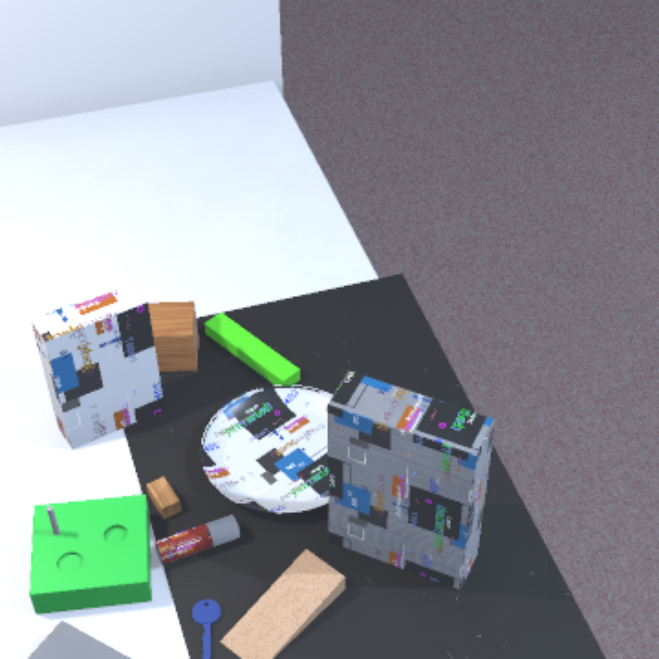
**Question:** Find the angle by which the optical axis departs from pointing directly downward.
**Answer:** 45°.

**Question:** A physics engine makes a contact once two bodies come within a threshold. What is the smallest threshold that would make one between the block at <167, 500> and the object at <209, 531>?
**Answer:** 0.030 m.

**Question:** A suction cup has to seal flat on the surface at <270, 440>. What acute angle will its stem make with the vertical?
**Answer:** 0°.

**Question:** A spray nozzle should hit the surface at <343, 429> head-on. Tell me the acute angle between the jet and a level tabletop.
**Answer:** 0°.

